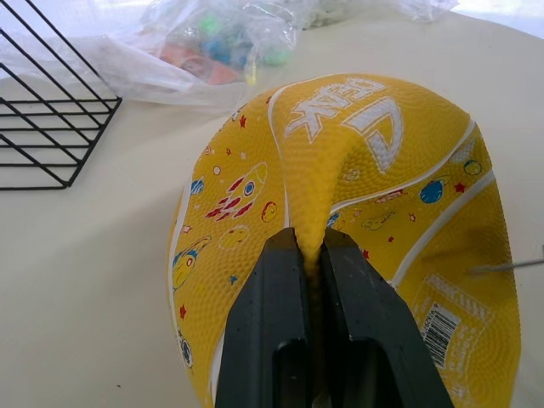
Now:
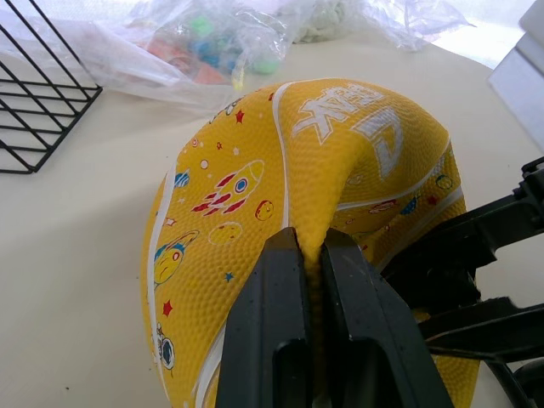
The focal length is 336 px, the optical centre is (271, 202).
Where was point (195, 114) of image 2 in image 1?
[212, 114]
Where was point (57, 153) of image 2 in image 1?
[87, 166]
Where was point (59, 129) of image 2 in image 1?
[86, 143]
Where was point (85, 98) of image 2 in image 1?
[107, 110]
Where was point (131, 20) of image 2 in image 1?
[142, 27]
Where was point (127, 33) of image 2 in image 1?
[140, 41]
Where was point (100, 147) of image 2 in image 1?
[125, 156]
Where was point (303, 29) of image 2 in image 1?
[312, 14]
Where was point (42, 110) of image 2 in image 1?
[68, 126]
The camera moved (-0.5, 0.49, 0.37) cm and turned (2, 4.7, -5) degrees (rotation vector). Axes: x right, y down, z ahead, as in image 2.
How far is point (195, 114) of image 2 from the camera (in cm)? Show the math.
Match in image 1: (212, 114)
Lens distortion: small
Without the rotation = (212, 114) rotated by (-2, -4.7, 5) degrees = (191, 119)
Parallax in y = 119 − 114 = 5 px, too small to triangulate
Depth by eye ≈ 36.0 cm
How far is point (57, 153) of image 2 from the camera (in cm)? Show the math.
Match in image 1: (87, 166)
Lens distortion: small
Without the rotation = (87, 166) rotated by (-2, -4.7, 5) degrees = (54, 158)
Parallax in y = 158 − 153 = 5 px, too small to triangulate
Depth by eye ≈ 29.3 cm
